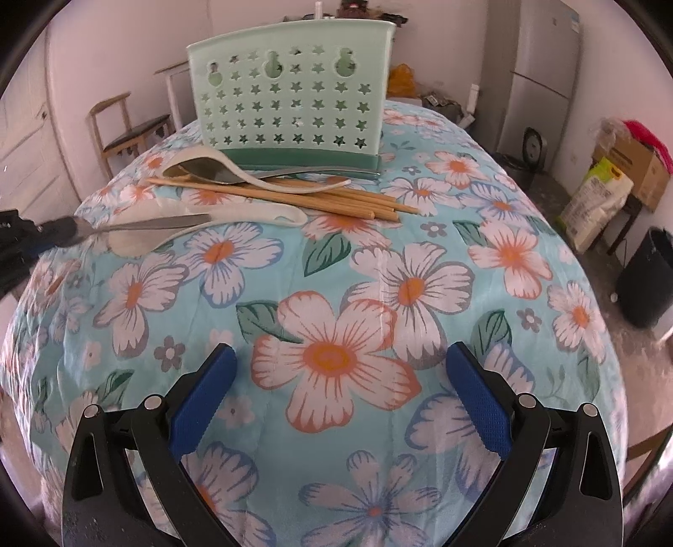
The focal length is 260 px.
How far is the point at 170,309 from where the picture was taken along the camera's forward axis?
4.40 inches

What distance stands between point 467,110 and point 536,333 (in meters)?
2.29

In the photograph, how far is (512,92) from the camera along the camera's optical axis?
1.13 meters

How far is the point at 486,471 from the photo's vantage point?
6.6 centimetres

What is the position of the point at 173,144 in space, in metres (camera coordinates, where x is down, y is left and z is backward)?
(-0.178, 0.226, -0.257)

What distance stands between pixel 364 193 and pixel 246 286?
0.11 m

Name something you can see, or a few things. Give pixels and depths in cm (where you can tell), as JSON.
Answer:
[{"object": "floral tablecloth", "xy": [336, 294], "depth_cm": 12.4}, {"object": "grey fridge", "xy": [542, 75]}, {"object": "black bin", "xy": [647, 277]}, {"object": "metal spoon", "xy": [160, 221], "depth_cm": 15.8}, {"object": "mint green star-holed utensil holder", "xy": [290, 96], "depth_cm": 16.9}, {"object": "wooden chair", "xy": [126, 126]}]

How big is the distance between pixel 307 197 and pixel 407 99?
1907 millimetres

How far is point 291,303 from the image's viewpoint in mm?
120

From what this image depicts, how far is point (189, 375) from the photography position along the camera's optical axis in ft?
0.24

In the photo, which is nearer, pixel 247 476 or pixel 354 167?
pixel 247 476

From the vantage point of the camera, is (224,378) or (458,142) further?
(458,142)

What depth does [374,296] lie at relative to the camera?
12.4 centimetres

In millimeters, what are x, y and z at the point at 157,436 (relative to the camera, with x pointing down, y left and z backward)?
(42, 49, -46)

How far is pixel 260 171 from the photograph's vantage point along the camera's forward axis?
21.8cm

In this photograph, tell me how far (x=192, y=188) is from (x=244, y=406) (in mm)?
176

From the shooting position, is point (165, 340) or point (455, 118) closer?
point (165, 340)

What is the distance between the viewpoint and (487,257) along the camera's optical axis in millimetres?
145
